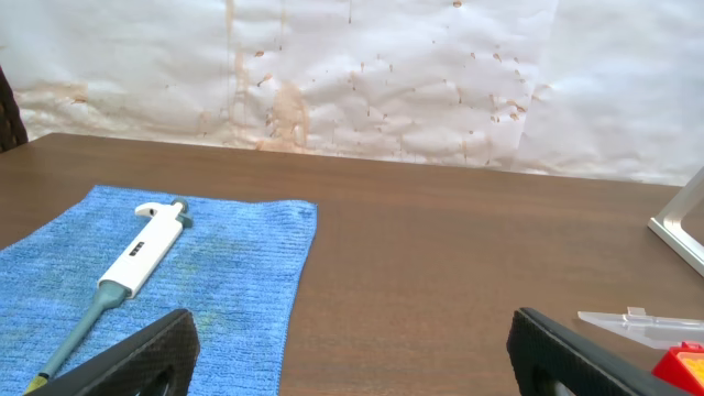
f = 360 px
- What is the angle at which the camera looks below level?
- 30 degrees
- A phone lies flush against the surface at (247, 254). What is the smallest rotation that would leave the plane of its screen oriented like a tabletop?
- 0 degrees
